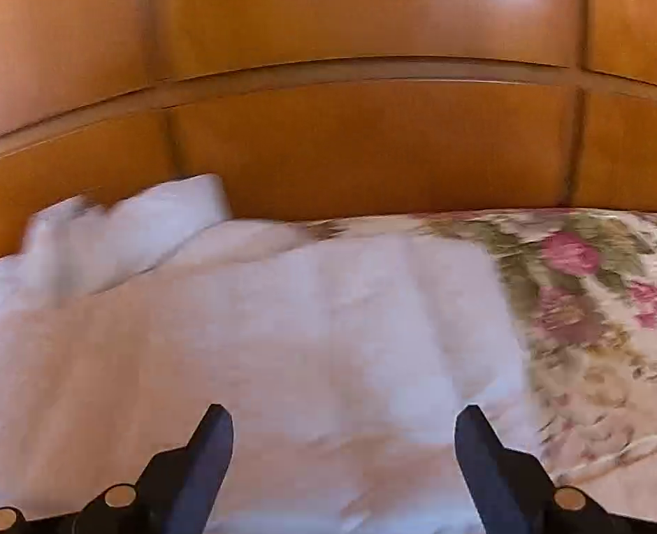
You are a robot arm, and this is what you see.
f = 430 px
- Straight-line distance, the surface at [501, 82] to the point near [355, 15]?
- About 5.7 in
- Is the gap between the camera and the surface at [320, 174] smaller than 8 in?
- Nope
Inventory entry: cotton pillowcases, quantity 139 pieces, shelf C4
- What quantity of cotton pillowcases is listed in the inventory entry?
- 139 pieces
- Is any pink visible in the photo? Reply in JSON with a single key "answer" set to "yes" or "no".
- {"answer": "yes"}
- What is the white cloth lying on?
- A floral-patterned fabric surface
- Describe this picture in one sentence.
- Two dark gripper fingers reach over a crumpled white cloth lying on a floral-patterned fabric, with shiny orange-brown panels behind.
